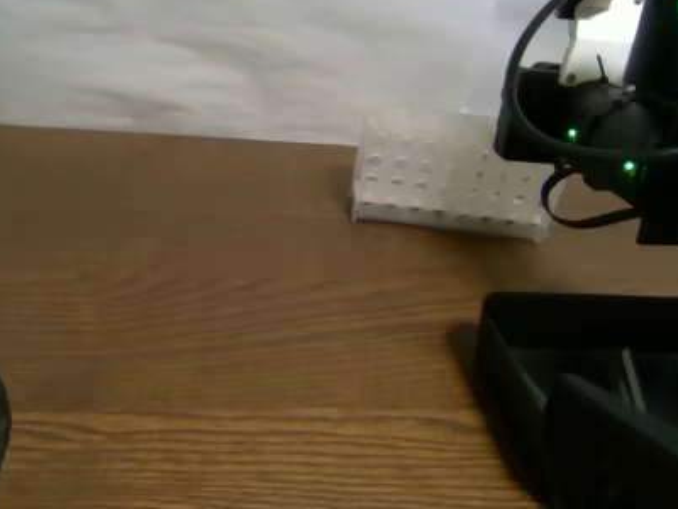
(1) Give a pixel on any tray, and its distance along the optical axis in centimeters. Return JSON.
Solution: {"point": [639, 391], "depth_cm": 34.3}
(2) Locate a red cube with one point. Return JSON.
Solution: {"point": null}
